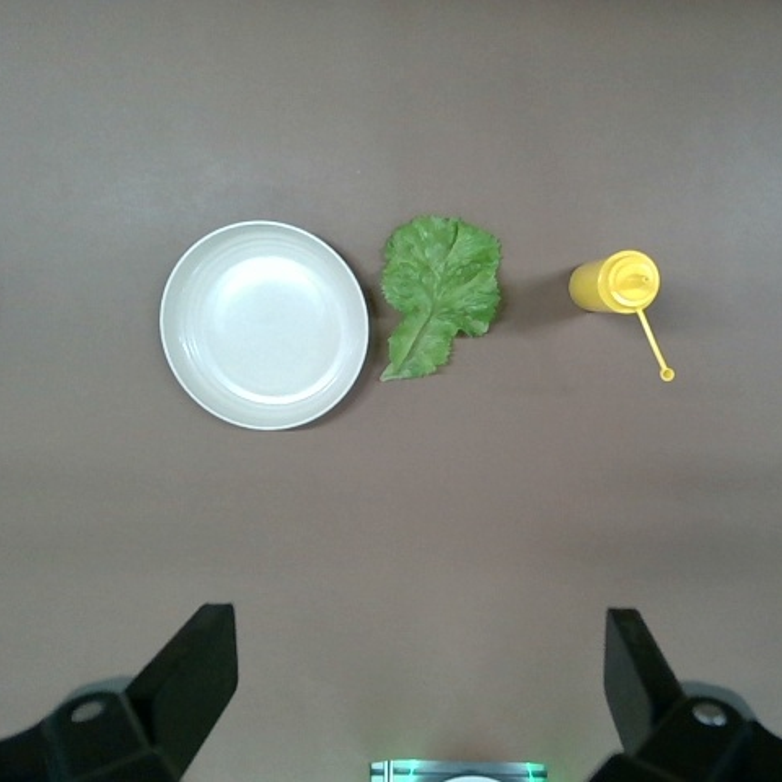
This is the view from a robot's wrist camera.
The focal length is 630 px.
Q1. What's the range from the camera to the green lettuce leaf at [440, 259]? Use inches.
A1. Close to 23.4 in.

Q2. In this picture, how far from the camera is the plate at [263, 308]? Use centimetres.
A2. It's about 61.6 cm away.

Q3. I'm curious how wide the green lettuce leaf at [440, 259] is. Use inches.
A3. Roughly 4.3 in.

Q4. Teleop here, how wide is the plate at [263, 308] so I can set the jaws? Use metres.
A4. Roughly 0.201 m.

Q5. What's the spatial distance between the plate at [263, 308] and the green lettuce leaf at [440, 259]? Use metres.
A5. Around 0.181 m.

